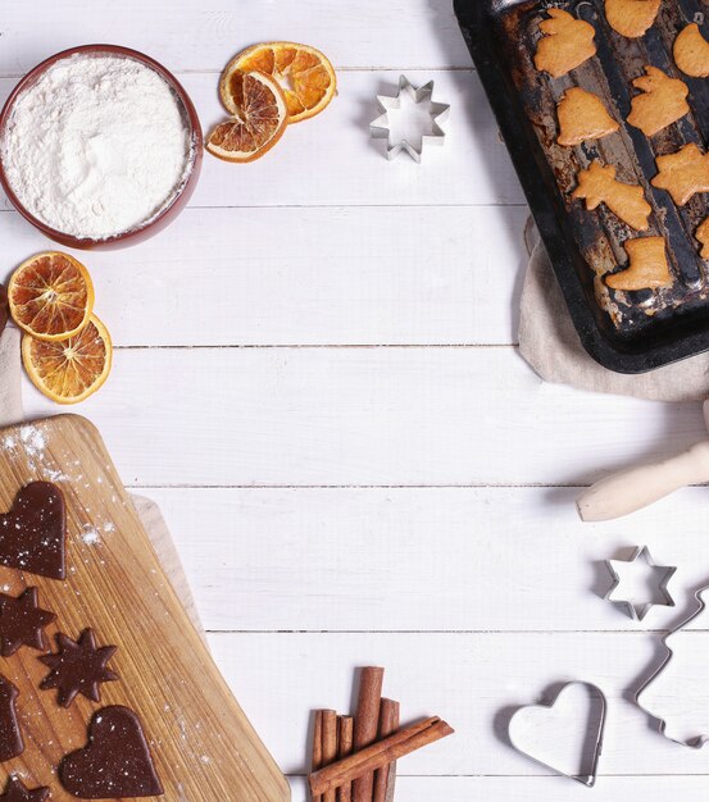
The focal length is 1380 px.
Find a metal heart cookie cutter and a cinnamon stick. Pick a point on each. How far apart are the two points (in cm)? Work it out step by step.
Metal heart cookie cutter: at (586, 738), depth ≈ 77.0 cm
Cinnamon stick: at (378, 755), depth ≈ 75.6 cm
Difference across the image ≈ 11.7 cm
Depth difference = 77.0 − 75.6 = 1.4 cm
Distance = √(difference across the image² + depth difference²) = √(11.7² + 1.4²) = 11.8 cm
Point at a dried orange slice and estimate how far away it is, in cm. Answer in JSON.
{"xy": [290, 74], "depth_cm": 76.0}
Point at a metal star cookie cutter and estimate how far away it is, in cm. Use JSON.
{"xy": [396, 104], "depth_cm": 75.6}
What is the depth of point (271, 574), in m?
0.772
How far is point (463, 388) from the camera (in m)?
0.768
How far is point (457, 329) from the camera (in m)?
0.767
